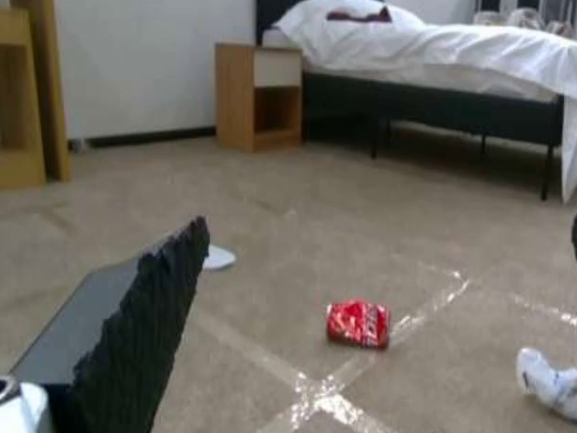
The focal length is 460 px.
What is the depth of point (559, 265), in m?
1.391
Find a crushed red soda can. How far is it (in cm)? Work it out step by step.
Position in the image: (357, 321)
Edge pixels: (326, 318), (389, 327)
Size in the image = sqrt((389 - 326)^2 + (327 - 318)^2) = 64 px
True size: about 13.2 cm
Depth = focal length * true size / size in the image = 460 * 13.2 / 64 = 94.9 cm
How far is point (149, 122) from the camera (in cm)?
256.1
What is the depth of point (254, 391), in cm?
80.3
